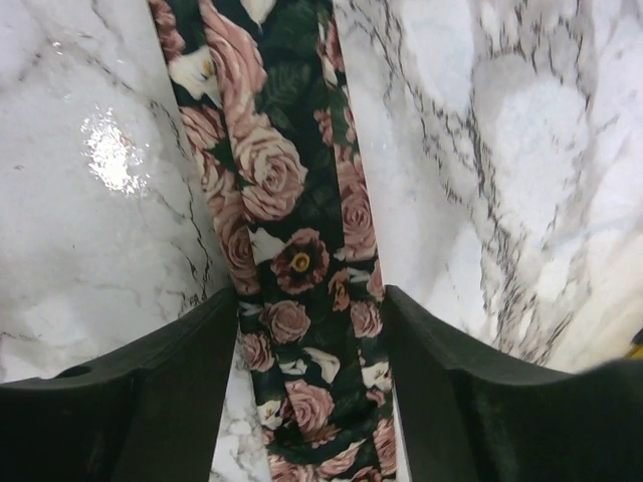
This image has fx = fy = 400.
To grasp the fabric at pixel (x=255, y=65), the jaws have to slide left.
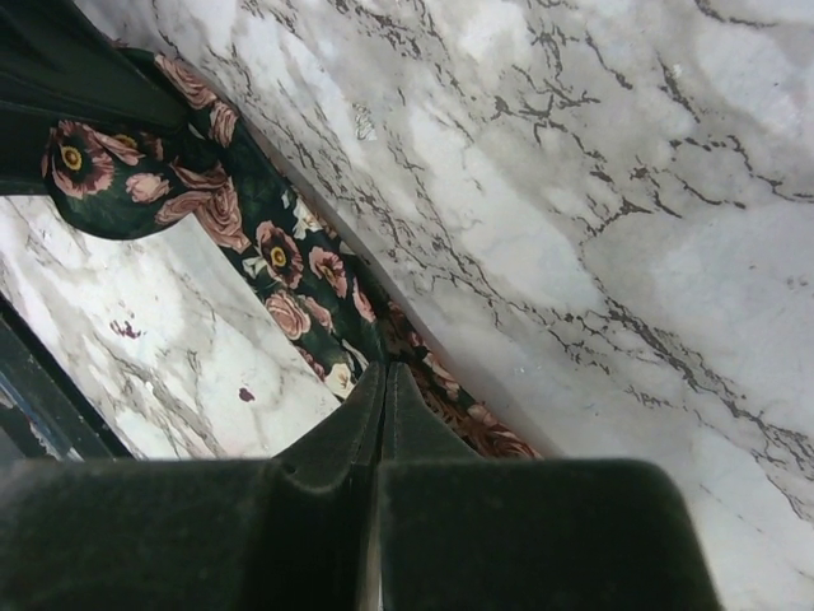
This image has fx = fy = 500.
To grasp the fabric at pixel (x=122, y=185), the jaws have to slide left.
